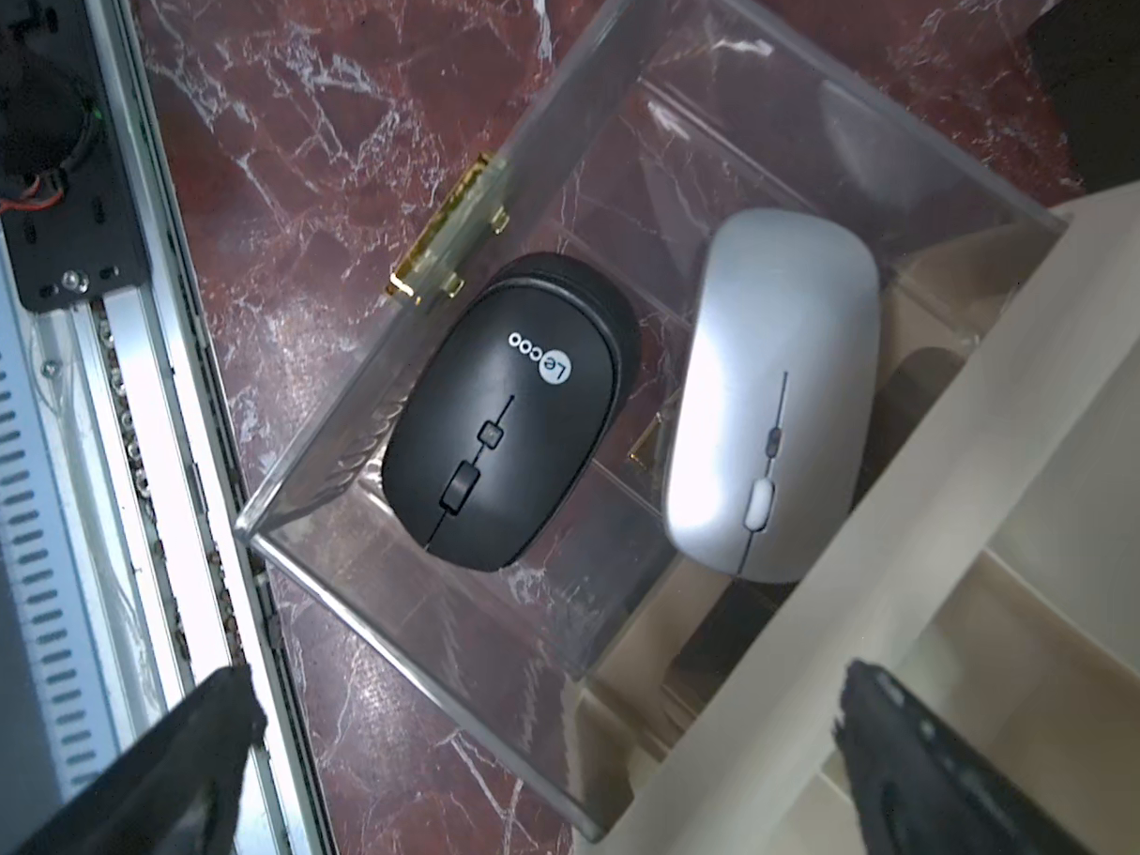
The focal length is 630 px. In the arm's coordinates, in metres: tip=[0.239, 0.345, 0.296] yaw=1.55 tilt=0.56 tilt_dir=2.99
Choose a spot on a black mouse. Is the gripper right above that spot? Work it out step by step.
Black mouse: at (519, 395)
Going straight down, the gripper lands at: (522, 547)
Gap right in the picture ≈ -0.002 m
Gap up in the picture ≈ 0.043 m
Picture right, in the arm's axes = (cos(yaw), sin(yaw)) = (cos(1.55), sin(1.55)) = (0.021, 1.000)
Picture up, in the arm's axes = (-sin(yaw), cos(yaw)) = (-1.000, 0.021)
Move = gap right × picture right + gap up × picture up = -0.002 × (0.021, 1.000) + 0.043 × (-1.000, 0.021) = (-0.043, -0.001) m
New position = tip + move = (0.239, 0.345) + (-0.043, -0.001) = (0.196, 0.344) m
Length of the move = √((-0.043)² + (-0.001)²) = 0.043 m
Lined up (within 0.02 m)? 0.043 ≥ 0.02, so no
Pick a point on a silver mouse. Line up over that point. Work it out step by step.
Silver mouse: at (782, 372)
Going straight down, the gripper lands at: (522, 547)
Gap right in the picture ≈ 0.077 m
Gap up in the picture ≈ 0.051 m
Picture right, in the arm's axes = (cos(yaw), sin(yaw)) = (cos(1.55), sin(1.55)) = (0.021, 1.000)
Picture up, in the arm's axes = (-sin(yaw), cos(yaw)) = (-1.000, 0.021)
Move = gap right × picture right + gap up × picture up = 0.077 × (0.021, 1.000) + 0.051 × (-1.000, 0.021) = (-0.049, 0.078) m
New position = tip + move = (0.239, 0.345) + (-0.049, 0.078) = (0.190, 0.423) m
Length of the move = √((-0.049)² + 0.078²) = 0.092 m
Lined up before moving (within 0.02 m)? 0.092 ≥ 0.02, so no
